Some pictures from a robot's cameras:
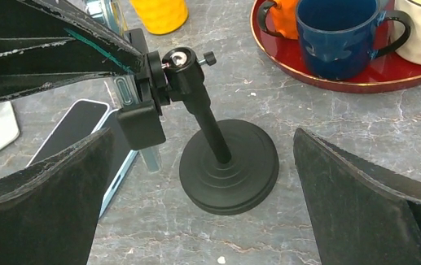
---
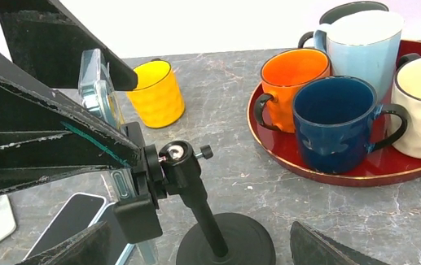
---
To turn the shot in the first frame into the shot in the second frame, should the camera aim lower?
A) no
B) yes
A
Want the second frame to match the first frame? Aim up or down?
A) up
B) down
B
